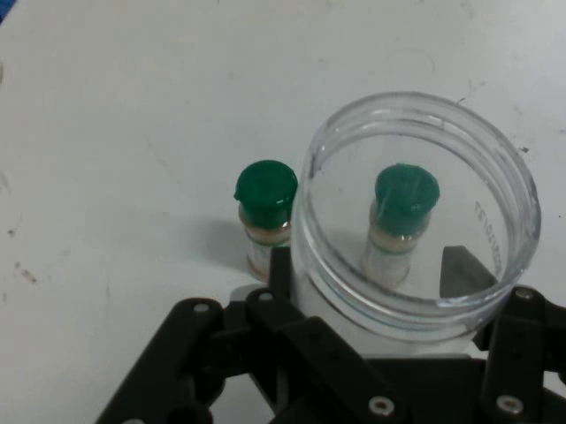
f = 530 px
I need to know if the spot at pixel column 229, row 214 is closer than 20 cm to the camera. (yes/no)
no
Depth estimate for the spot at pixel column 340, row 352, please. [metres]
0.111 m
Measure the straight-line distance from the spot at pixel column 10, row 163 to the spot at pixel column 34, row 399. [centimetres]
20.2 cm
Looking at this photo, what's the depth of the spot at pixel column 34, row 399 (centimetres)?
34.7 cm
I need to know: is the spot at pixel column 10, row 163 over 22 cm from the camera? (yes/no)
yes
